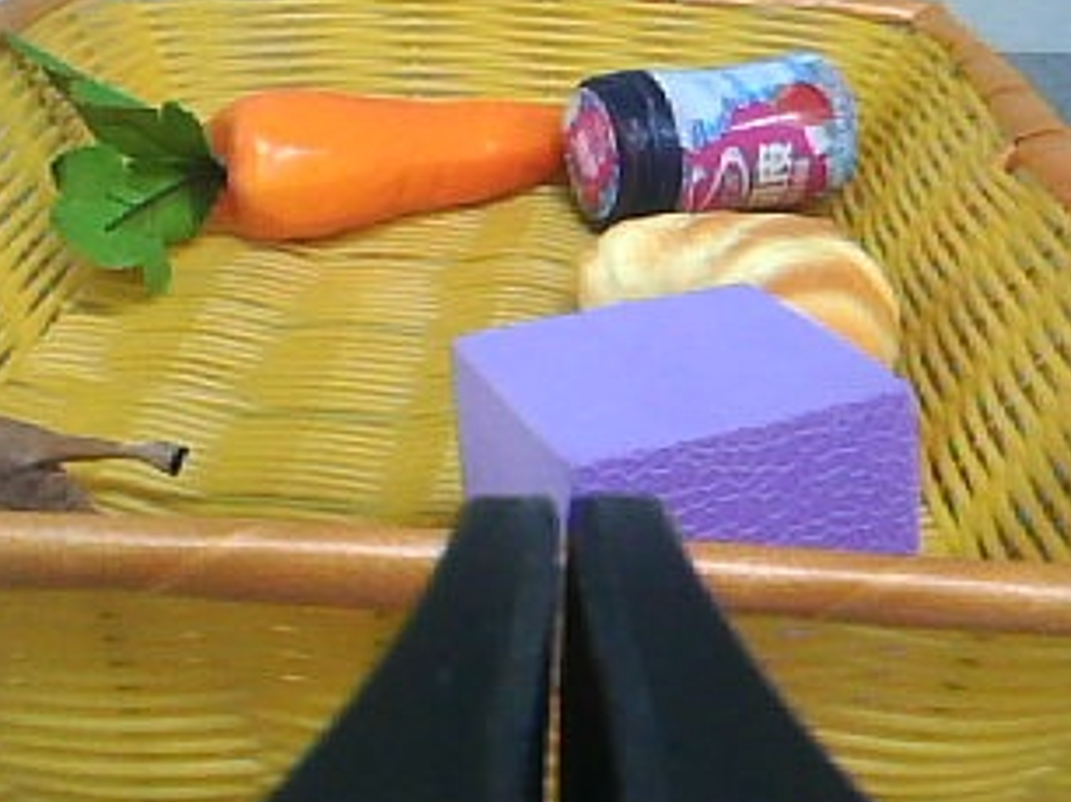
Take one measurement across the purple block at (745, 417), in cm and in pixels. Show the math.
Actual size ≈ 7.5 cm
Endpoints: (460, 401), (915, 427)
Size in pixels = √((915 - 460)² + (427 - 401)²) = 456 px
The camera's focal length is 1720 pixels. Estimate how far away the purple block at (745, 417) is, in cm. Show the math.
Depth = focal length × actual size / size in pixels = 1720 × 7.5 / 456 = 28.3 cm
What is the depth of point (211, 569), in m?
0.211
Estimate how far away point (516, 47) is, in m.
0.571
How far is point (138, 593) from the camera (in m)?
0.213
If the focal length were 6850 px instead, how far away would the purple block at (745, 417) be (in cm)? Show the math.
Depth = focal length × actual size / size in pixels = 6850 × 7.5 / 456 = 112.7 cm
